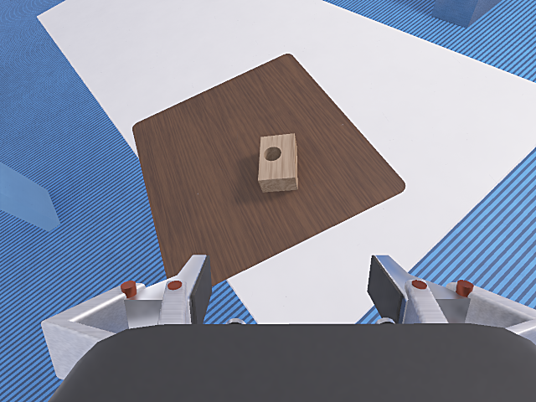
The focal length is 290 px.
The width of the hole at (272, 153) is 1.0 inches.
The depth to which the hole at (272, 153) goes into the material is 0.8 inches.
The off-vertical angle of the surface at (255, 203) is 90 deg.
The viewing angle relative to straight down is 31 deg.
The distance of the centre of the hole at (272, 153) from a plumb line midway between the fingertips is 9.4 inches.
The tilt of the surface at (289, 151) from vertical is 90 deg.
